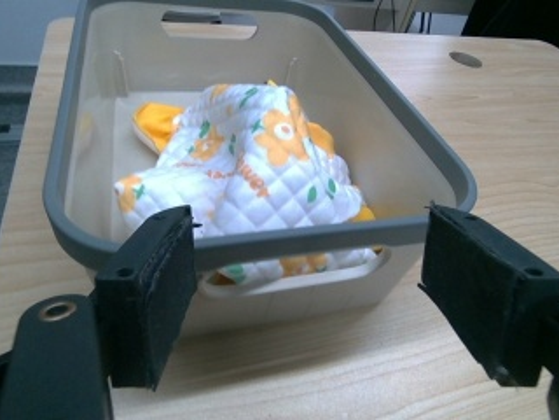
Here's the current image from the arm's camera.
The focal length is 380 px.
<question>Range to the grey rounded-rectangle plastic bin seen at column 425, row 156?
(a) 10.1 centimeters
(b) 21.9 centimeters</question>
<answer>b</answer>
<question>Would point column 173, row 196 be more than 10 centimeters from the camera in this shot?
(a) No
(b) Yes</question>
<answer>b</answer>
<question>How far is point column 486, row 170 from me, looking through this camera?
(a) 61.0 centimeters
(b) 12.8 centimeters
(c) 36.3 centimeters
(d) 21.5 centimeters</question>
<answer>c</answer>
